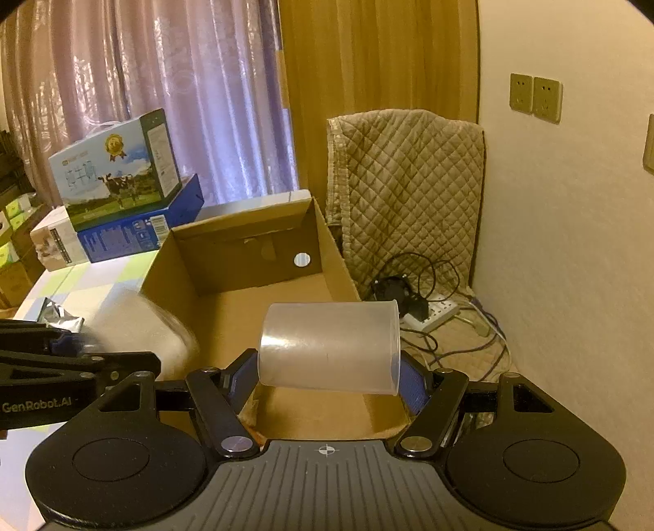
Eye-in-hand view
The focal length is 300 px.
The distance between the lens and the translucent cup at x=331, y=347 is 12.8cm.
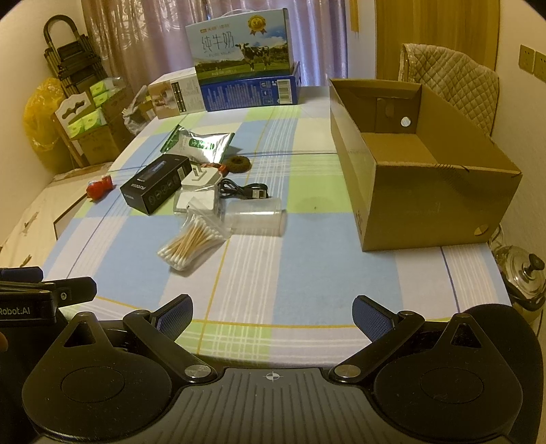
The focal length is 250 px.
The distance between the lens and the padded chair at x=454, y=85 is 58.9cm.
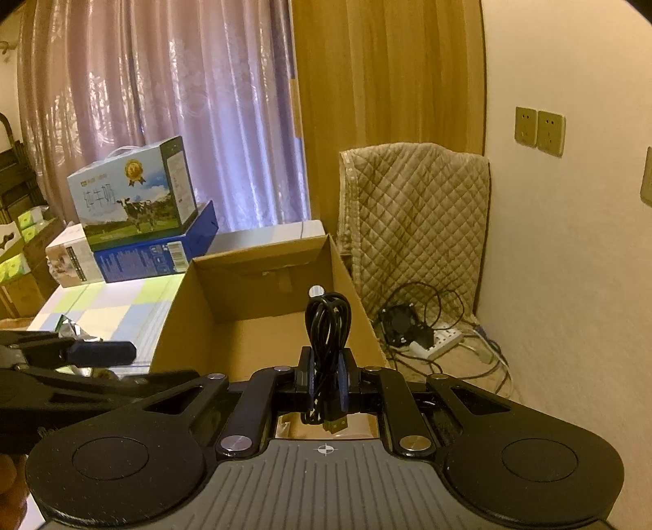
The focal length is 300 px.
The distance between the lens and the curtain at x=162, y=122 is 127.9cm.
